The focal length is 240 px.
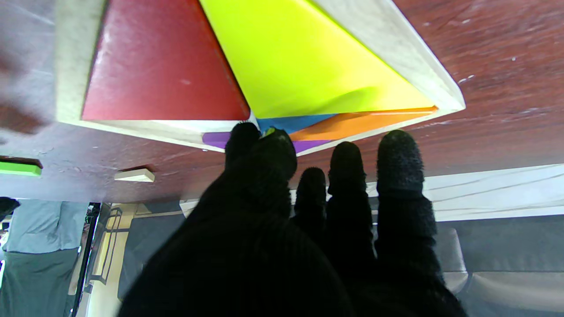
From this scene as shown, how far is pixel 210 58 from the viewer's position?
0.094 meters

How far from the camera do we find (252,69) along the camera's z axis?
0.326 feet

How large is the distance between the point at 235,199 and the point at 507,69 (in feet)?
0.508

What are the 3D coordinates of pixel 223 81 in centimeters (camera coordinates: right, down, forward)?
(-2.7, -3.3, 10.7)

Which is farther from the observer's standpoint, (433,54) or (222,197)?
(433,54)

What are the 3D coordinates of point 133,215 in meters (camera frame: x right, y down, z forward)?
(-0.468, 0.186, 0.742)

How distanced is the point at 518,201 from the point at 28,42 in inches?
21.92

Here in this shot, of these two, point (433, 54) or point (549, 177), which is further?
point (549, 177)

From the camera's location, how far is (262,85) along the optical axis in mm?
109

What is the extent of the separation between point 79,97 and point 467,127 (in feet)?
0.882

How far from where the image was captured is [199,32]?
82 millimetres

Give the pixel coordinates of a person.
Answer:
(26,246)

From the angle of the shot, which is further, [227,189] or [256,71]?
[256,71]

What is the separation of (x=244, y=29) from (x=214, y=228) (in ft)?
0.213

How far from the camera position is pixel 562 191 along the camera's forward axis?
34.0 cm

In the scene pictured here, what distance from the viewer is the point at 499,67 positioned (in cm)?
12.3

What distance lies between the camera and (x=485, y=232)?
1.275ft

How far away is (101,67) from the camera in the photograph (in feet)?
0.321
